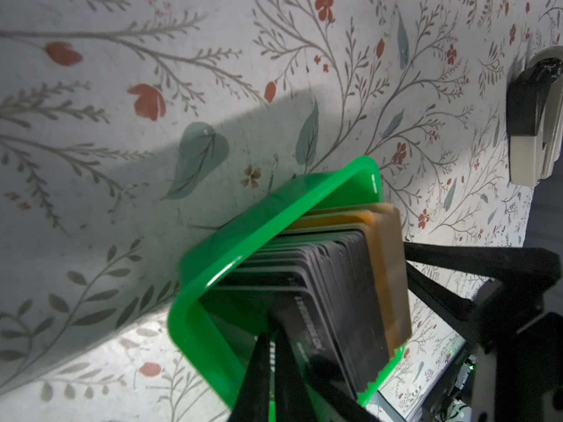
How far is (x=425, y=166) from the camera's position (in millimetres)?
207

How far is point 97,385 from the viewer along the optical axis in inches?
3.61

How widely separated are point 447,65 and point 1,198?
272 millimetres

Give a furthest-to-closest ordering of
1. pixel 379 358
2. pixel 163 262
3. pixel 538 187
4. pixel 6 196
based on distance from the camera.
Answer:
pixel 538 187, pixel 379 358, pixel 163 262, pixel 6 196

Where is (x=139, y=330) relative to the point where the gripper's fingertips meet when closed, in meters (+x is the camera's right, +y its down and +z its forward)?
(-0.055, -0.004, 0.003)

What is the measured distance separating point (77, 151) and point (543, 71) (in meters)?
0.405

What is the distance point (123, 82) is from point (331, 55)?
0.101m

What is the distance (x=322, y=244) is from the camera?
3.35 inches

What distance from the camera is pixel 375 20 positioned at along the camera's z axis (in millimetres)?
140

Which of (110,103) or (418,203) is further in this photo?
(418,203)

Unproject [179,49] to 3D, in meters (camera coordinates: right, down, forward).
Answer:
(-0.038, -0.056, 0.086)

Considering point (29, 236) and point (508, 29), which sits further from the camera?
point (508, 29)

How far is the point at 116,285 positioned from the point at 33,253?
27 millimetres

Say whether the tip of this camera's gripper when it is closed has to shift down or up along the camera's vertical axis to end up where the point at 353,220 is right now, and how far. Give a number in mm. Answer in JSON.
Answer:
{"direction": "up", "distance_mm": 47}

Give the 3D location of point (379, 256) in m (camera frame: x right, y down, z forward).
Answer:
(0.042, 0.019, 0.104)

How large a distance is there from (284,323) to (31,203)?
0.302 feet

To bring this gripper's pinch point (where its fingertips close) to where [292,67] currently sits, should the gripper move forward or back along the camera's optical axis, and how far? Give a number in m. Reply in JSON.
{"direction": "forward", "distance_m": 0.021}

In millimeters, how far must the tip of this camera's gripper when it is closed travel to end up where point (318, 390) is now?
26

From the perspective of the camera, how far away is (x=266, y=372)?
72 millimetres

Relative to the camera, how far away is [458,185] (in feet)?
0.828

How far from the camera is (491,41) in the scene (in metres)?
0.229

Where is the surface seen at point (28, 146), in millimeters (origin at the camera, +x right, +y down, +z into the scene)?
(-76, -18, 68)

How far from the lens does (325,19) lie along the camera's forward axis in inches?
4.72

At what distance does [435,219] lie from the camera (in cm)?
23.7

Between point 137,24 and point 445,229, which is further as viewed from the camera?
point 445,229

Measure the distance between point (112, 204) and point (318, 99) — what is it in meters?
0.106

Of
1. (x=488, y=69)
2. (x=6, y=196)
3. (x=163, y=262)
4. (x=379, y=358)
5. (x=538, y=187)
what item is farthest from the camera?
(x=538, y=187)
